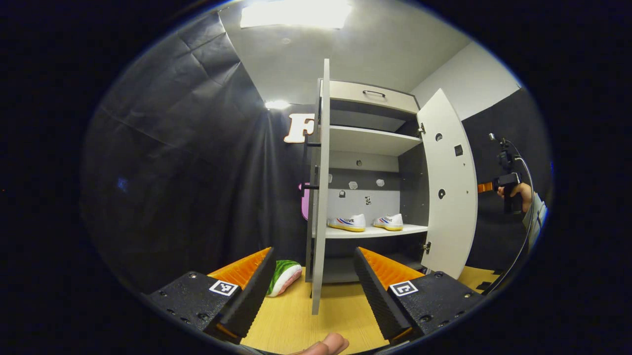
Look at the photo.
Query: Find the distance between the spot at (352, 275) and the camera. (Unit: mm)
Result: 453 mm
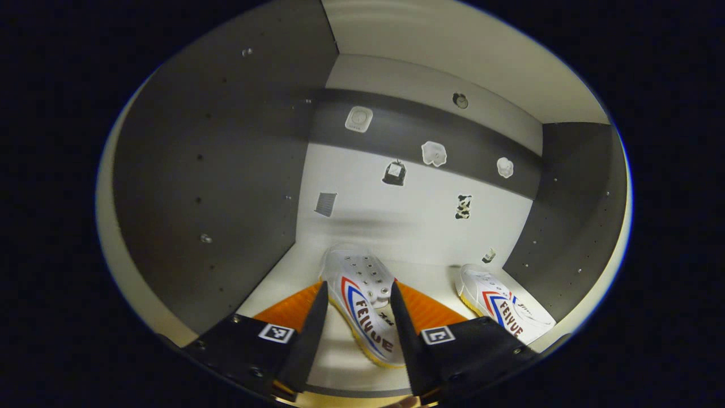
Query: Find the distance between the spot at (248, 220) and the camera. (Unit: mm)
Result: 150 mm
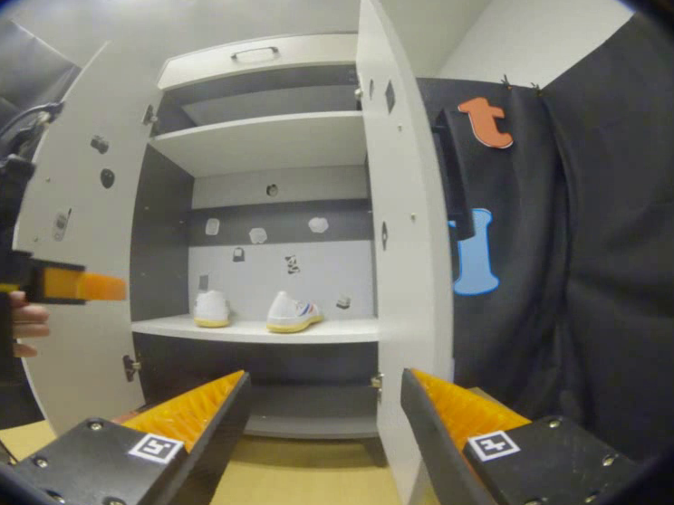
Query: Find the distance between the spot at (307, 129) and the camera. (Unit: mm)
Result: 569 mm
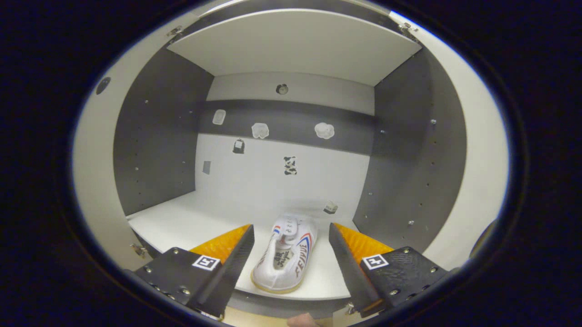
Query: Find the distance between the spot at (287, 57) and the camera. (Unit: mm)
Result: 255 mm
